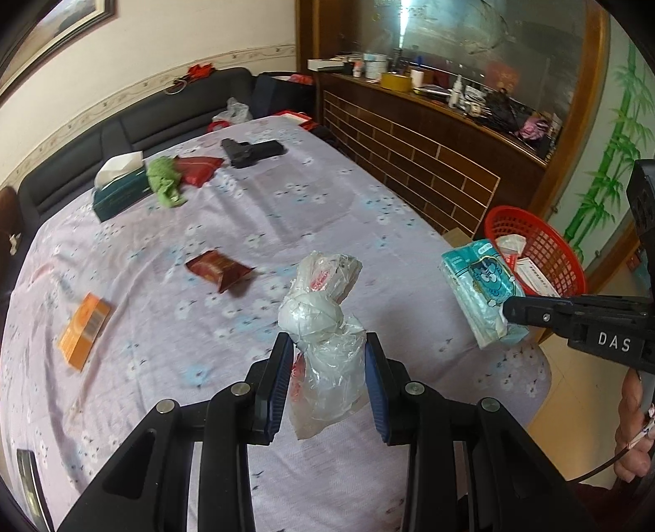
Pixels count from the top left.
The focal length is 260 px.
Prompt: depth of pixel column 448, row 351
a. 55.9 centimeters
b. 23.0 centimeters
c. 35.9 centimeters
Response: b. 23.0 centimeters

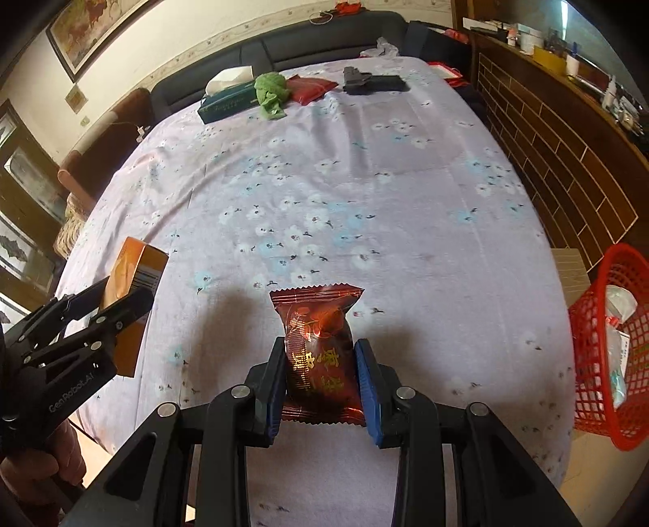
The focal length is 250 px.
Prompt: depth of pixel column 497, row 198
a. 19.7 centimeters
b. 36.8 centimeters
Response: a. 19.7 centimeters

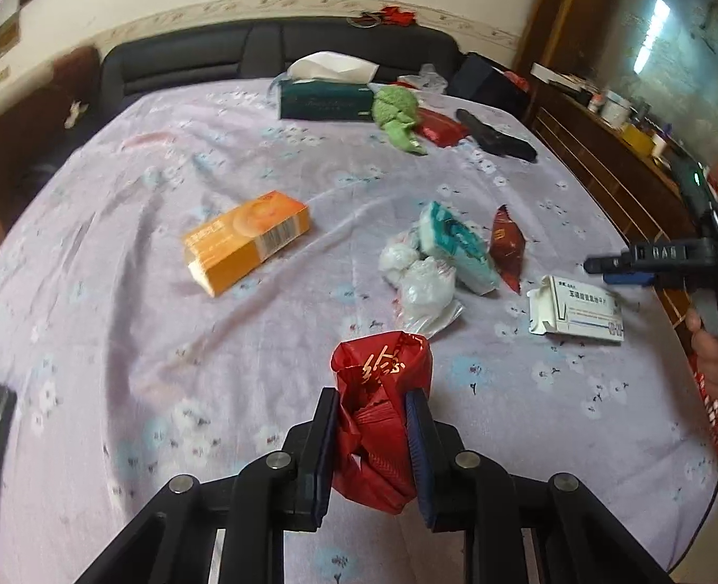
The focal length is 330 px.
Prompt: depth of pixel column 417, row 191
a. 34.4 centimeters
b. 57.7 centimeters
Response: a. 34.4 centimeters

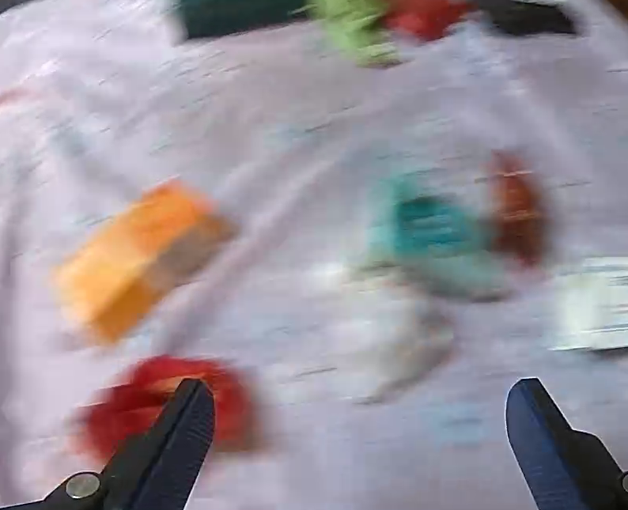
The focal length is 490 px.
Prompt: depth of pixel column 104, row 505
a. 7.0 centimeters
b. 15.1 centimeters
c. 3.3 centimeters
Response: a. 7.0 centimeters

